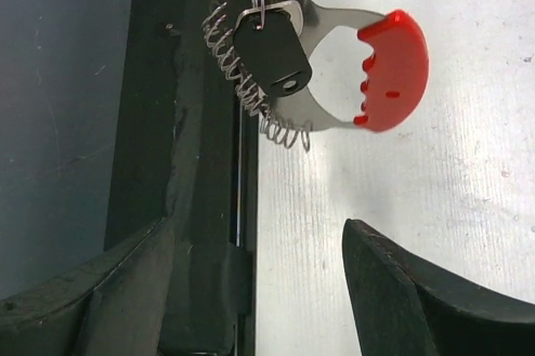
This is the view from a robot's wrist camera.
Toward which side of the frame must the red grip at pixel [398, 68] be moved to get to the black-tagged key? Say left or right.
Left
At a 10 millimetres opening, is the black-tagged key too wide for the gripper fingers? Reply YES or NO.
YES
